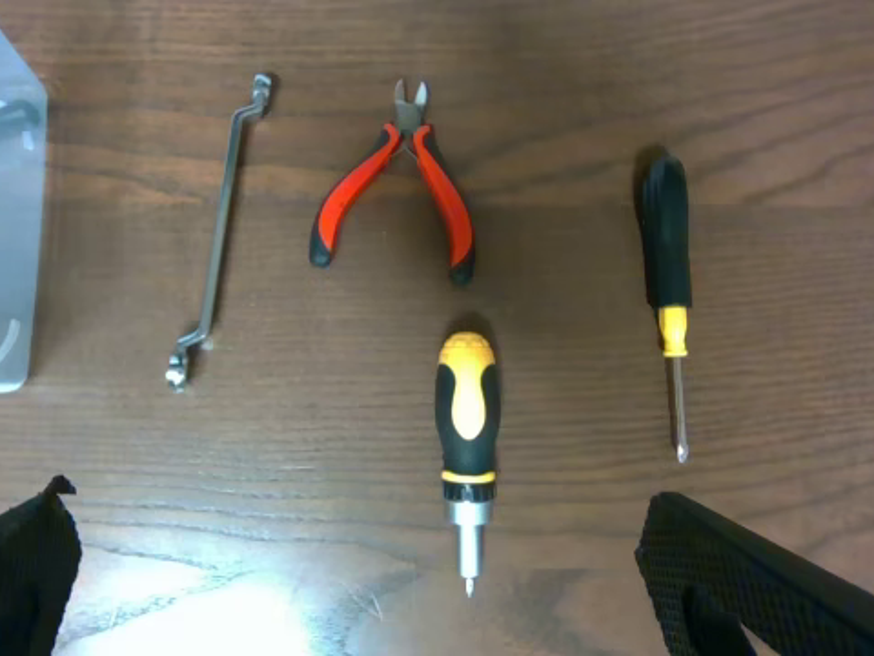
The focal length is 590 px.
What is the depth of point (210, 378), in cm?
29.1
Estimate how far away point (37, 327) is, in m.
0.294
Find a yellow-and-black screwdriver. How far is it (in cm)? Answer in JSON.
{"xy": [465, 372], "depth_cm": 26.3}
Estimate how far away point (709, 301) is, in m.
0.297
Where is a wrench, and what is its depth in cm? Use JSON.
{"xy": [255, 110], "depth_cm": 30.6}
